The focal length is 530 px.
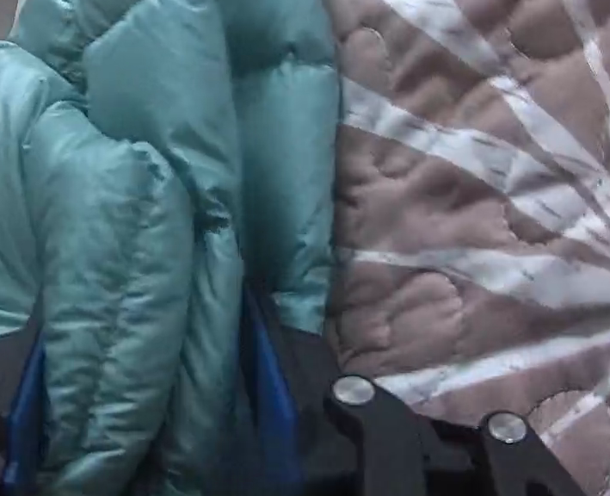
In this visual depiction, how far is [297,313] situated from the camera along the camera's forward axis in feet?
0.406

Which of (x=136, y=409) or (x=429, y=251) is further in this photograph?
(x=429, y=251)

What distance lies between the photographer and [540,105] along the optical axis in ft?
0.324

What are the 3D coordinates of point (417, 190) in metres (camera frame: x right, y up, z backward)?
(0.027, 0.012, -0.122)

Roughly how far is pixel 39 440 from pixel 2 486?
0.021m

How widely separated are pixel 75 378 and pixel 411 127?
9.3 centimetres

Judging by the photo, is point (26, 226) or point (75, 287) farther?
point (26, 226)

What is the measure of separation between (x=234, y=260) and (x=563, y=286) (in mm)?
69

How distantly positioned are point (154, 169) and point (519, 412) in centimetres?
9.1

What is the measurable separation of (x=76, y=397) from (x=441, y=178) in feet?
0.292

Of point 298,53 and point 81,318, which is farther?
point 298,53

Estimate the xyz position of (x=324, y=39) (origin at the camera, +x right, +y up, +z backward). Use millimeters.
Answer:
(7, 57, -139)

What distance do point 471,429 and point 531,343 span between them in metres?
0.020

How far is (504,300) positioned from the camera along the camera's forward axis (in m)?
0.102

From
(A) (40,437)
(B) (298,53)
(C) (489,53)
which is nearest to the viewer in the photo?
(A) (40,437)

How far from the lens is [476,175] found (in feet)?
0.361

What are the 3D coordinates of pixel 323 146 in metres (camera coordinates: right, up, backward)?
(0.005, 0.025, -0.133)

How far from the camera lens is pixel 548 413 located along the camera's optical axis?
0.296 ft

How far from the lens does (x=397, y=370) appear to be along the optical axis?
0.391 ft

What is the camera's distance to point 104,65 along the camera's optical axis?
0.409 ft

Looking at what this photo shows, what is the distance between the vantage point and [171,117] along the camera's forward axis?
0.374 feet

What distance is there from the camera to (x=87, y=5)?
137mm

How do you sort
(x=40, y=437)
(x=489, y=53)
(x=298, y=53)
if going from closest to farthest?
(x=40, y=437) → (x=489, y=53) → (x=298, y=53)
